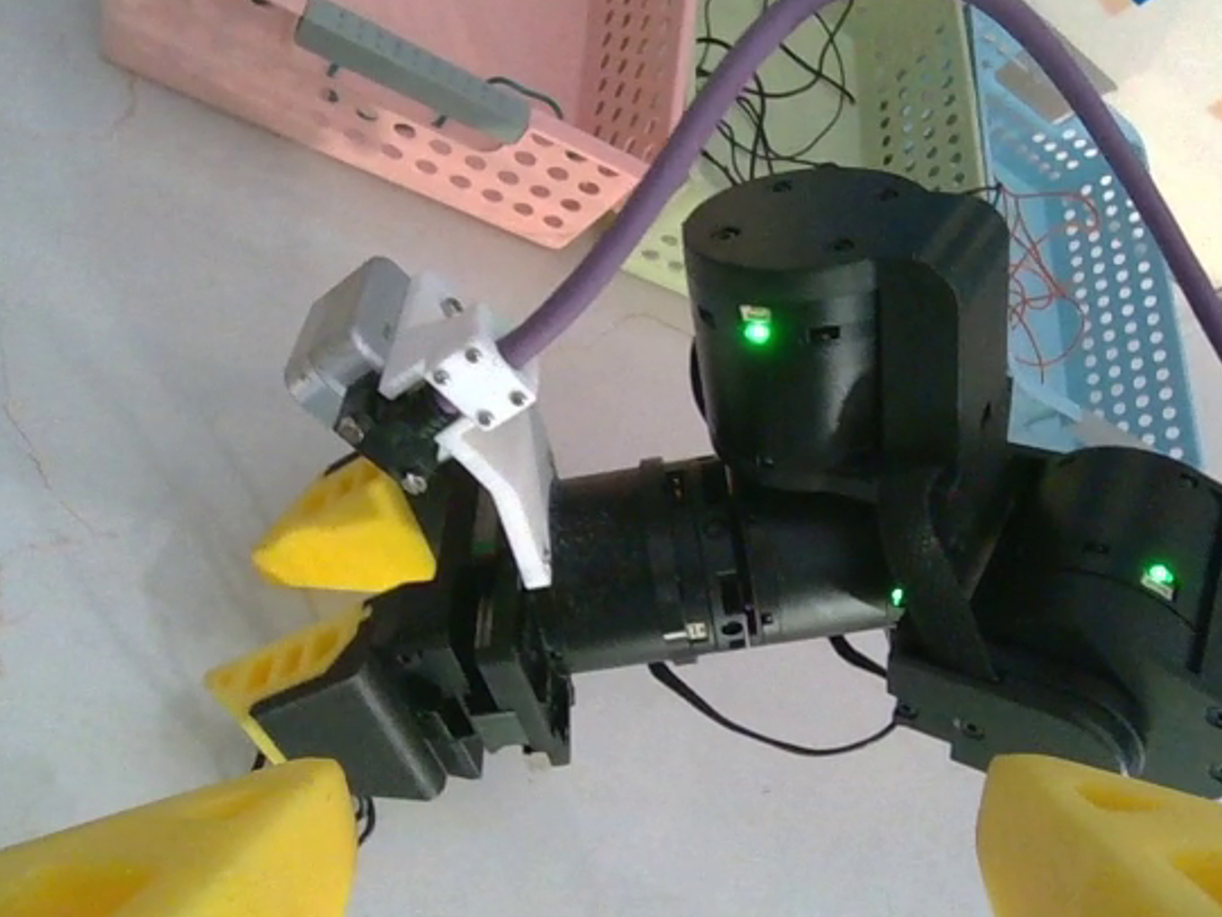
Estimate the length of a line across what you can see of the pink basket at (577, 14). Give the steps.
Actual span ≈ 19.5 cm
Opposite edges: (177, 88), (683, 88)
Span in the image = 683 - 177 = 506 px
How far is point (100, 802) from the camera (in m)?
0.26
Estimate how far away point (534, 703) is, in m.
0.22
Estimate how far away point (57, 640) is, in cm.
26.3
